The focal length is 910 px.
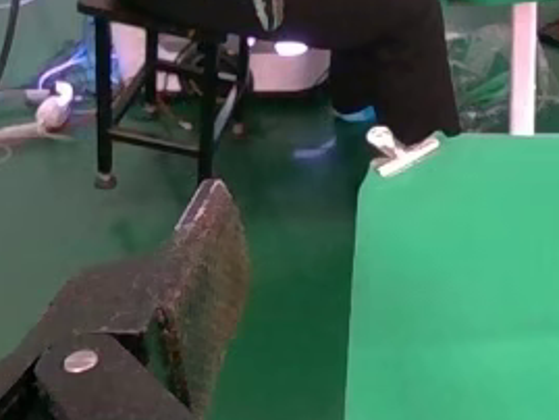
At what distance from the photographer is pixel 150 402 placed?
98 mm

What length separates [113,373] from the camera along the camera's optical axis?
0.338ft

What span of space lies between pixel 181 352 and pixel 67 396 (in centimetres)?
2.0

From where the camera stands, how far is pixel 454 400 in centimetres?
62.9

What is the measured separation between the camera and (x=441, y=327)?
0.685 metres

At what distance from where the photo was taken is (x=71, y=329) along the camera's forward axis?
0.114 m

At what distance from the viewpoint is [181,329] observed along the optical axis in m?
0.119

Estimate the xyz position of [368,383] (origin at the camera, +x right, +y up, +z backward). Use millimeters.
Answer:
(65, -123, -654)

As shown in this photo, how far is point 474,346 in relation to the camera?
26.17 inches

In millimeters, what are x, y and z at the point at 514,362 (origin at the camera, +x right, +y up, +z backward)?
(170, -112, -647)

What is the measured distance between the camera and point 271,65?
2.033 meters

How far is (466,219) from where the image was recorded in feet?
2.568

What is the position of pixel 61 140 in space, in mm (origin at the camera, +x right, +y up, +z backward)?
(-442, 150, -2033)
